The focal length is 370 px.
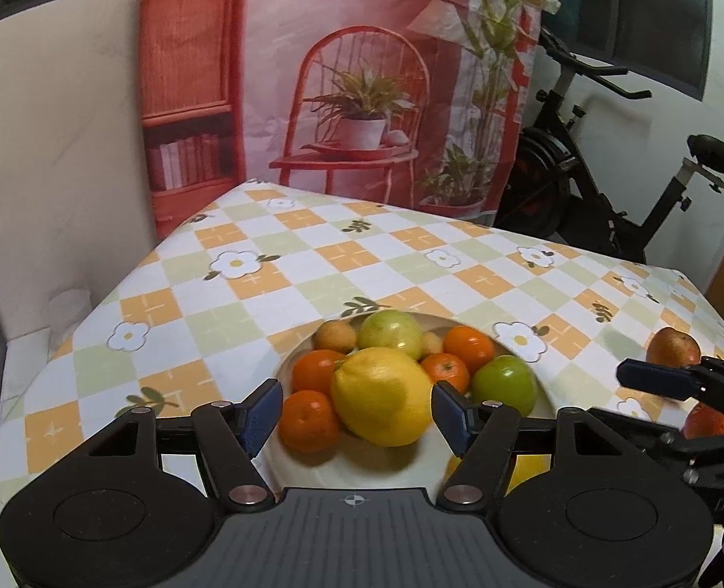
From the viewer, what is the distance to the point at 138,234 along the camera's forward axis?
93.4cm

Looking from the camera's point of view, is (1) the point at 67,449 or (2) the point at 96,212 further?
(2) the point at 96,212

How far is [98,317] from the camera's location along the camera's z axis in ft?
0.917

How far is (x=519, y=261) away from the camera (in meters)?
0.460

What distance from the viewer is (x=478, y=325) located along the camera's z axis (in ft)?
1.107

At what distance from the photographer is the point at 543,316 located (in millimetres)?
361

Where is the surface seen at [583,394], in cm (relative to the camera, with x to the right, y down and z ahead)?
(19.5, 8.8, 27.2)

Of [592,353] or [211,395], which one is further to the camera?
[592,353]

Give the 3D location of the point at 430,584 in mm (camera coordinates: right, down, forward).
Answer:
(10, 41, 39)

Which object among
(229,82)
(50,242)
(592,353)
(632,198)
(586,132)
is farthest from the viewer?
(586,132)

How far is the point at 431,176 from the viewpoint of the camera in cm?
110.8

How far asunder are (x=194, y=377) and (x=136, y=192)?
87.6cm

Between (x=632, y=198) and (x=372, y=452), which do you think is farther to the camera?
(x=632, y=198)

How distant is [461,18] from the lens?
0.813m

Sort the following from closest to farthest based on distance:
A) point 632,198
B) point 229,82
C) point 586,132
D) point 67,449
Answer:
point 67,449 → point 229,82 → point 632,198 → point 586,132

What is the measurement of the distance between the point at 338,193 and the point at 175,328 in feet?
2.415

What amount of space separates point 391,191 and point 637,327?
0.810 meters

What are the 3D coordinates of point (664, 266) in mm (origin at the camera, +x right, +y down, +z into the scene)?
(1261, -120, 1136)

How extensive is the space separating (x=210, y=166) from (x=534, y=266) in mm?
653

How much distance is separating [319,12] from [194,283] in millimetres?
679

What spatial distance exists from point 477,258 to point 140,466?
441 mm

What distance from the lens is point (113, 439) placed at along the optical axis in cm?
7.2

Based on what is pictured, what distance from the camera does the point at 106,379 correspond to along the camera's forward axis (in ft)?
0.751
